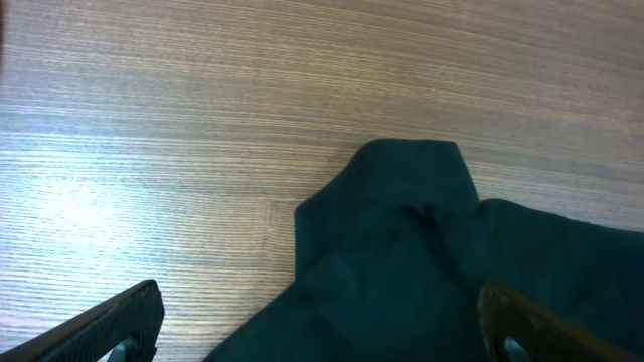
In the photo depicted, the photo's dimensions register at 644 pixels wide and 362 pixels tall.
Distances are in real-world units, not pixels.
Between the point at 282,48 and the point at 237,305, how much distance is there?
21.0 centimetres

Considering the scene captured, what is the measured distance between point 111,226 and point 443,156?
25.2cm

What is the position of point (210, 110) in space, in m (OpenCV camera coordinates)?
(-0.088, -0.056, 0.257)

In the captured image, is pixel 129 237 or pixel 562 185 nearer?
pixel 129 237

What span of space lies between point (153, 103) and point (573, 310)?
0.37m

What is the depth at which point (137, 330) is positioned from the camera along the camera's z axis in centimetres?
8.3

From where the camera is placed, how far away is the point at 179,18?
27.2cm

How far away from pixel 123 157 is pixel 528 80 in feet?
1.21

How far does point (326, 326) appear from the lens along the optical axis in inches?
8.69

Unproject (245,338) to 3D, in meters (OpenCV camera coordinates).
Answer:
(-0.051, 0.104, 0.215)

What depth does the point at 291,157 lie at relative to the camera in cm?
25.9

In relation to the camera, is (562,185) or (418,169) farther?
(562,185)

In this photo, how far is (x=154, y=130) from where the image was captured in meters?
0.25

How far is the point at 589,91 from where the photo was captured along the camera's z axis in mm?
329

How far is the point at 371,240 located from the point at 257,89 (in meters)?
0.15

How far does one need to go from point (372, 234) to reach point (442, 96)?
148mm

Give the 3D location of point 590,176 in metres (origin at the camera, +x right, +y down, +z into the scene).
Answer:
(0.252, -0.005, 0.304)

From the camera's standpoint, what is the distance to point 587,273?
260 mm

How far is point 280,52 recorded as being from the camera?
0.919 feet

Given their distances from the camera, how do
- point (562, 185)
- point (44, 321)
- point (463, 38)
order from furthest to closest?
point (463, 38), point (562, 185), point (44, 321)

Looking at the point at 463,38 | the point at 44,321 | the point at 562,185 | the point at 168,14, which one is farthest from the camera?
the point at 463,38

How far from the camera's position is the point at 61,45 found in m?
0.25

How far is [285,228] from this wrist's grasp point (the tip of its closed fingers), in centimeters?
15.1

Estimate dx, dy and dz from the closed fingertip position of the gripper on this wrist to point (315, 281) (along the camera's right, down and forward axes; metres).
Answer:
(-0.004, 0.036, 0.133)

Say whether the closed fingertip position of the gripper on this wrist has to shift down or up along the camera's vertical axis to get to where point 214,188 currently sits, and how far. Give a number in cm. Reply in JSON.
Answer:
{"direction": "up", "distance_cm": 2.8}

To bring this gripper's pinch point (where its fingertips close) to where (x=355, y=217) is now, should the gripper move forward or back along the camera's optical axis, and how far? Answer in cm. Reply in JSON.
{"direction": "forward", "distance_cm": 14.7}

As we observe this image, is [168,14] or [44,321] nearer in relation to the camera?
[44,321]
